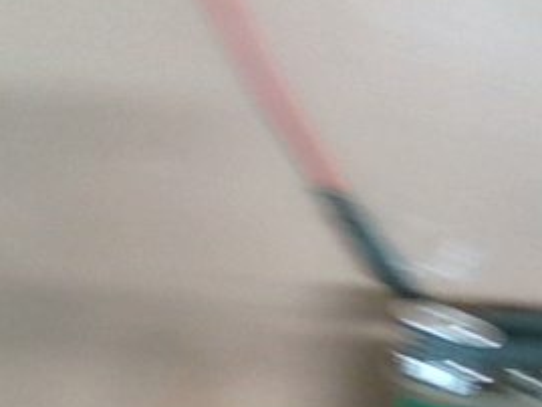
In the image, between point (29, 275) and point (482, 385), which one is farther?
point (29, 275)

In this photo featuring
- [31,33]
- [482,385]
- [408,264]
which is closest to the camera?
[482,385]

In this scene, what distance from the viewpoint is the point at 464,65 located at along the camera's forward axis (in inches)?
11.97

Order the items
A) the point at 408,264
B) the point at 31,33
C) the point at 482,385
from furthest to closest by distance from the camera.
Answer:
1. the point at 408,264
2. the point at 31,33
3. the point at 482,385

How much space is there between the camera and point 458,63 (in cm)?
30.4

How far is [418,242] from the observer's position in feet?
1.044

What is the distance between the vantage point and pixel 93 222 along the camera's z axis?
0.313 metres

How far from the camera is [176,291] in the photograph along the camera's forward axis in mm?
320

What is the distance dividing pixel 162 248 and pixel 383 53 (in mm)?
117

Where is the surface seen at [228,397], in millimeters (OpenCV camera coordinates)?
(-17, 82, 331)

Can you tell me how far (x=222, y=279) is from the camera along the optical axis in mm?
319

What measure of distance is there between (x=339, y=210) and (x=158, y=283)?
79 mm

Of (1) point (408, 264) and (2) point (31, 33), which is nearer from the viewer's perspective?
(2) point (31, 33)

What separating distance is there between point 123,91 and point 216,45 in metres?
0.039

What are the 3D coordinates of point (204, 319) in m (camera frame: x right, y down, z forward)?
(-0.027, 0.048, 0.323)

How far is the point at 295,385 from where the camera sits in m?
0.330

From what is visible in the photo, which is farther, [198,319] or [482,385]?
[198,319]

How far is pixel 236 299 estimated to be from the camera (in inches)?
12.65

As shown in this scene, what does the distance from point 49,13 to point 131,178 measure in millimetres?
68

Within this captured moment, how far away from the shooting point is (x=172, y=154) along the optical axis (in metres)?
0.308

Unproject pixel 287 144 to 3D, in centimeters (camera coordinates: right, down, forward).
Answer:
(0.7, -2.3, 30.8)

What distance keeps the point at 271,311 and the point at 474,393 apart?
3.69 inches

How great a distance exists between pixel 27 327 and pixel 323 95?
0.495 feet
